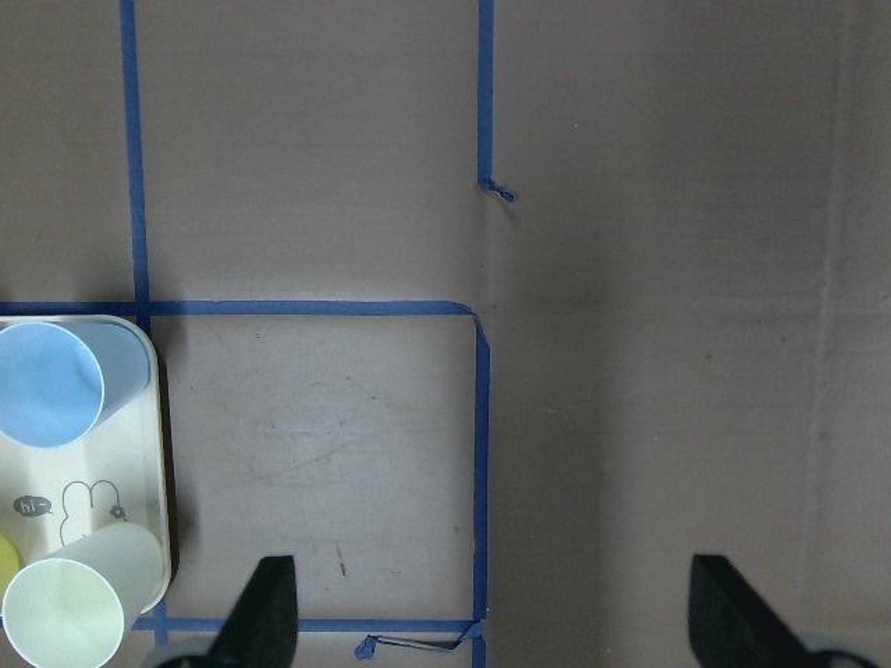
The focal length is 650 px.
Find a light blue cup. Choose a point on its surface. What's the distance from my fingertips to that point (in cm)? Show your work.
Where the fingertips would meet: at (499, 568), depth ~ 16.0 cm
Light blue cup: at (70, 375), depth ~ 45.3 cm
Forward = object depth - fingertip depth = 45.3 - 16.0 = 29.3 cm
Right of the fingertips ~ -27.8 cm
Down from the fingertips ~ -3.1 cm
Straight-line distance = sqrt(forward**2 + right**2 + down**2) = sqrt(29.3**2 + (-27.8)**2 + (-3.1)**2) = 40.5 cm
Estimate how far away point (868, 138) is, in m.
0.439
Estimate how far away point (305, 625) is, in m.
0.486
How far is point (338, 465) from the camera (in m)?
0.470
